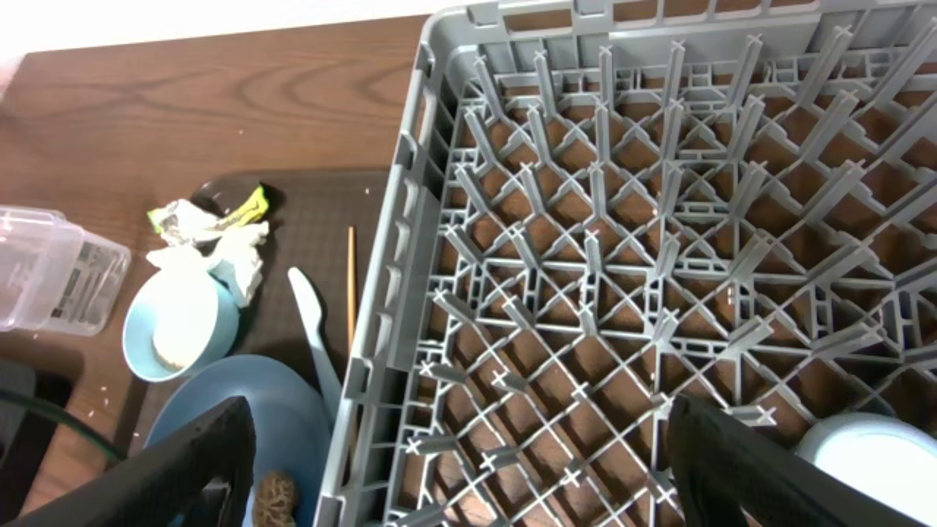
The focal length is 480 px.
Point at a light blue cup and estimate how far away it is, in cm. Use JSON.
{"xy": [180, 292], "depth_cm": 51.3}
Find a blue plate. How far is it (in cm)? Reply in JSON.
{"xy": [287, 410], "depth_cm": 44.9}
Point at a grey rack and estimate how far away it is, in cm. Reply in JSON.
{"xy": [671, 246], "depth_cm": 32.2}
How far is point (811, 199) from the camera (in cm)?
35.3
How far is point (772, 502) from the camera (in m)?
0.070
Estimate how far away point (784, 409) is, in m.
0.335
